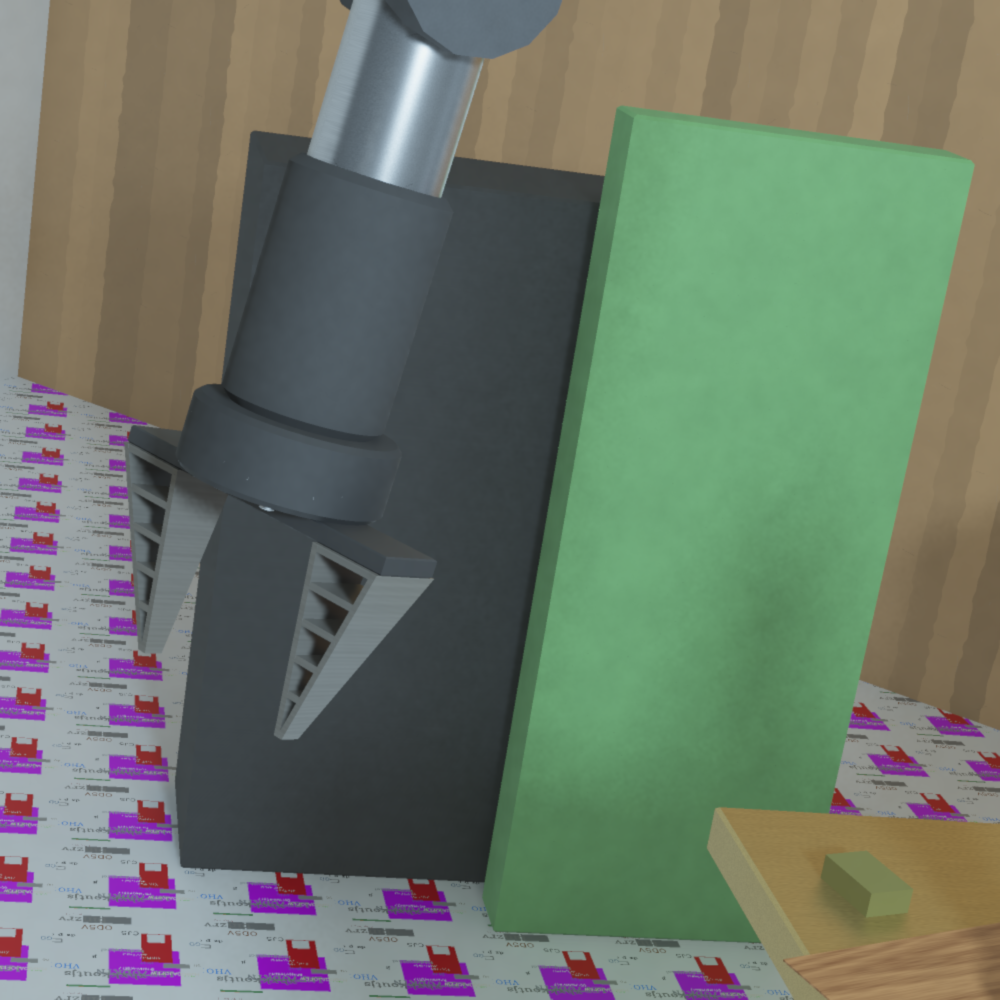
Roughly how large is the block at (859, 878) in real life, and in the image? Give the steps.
Actual size ≈ 4.8 cm
Edges: (830, 854), (901, 912)
Size in pixels = √((901 − 830)² + (912 − 854)²) = 92 px
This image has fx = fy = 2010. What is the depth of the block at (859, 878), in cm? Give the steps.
Distance = focal length × actual size / size in pixels = 2010 × 4.8 / 92 = 104.9 cm
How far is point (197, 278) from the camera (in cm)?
431.5
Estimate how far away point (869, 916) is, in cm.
103.4
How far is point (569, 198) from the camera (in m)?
2.405
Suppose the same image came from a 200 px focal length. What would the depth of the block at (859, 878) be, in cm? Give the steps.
Distance = focal length × actual size / size in pixels = 200 × 4.8 / 92 = 10.4 cm
